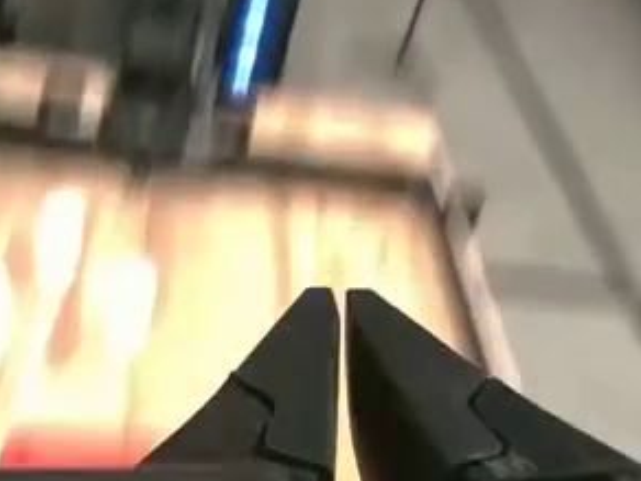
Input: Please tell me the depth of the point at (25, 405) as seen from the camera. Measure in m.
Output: about 0.604 meters
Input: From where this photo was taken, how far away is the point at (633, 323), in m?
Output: about 2.057 meters
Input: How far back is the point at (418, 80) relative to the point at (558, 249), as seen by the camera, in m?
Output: about 0.463 meters
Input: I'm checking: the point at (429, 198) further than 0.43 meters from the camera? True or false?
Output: true
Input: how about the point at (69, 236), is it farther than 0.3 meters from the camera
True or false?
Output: true
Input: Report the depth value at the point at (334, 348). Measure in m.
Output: about 0.085 meters
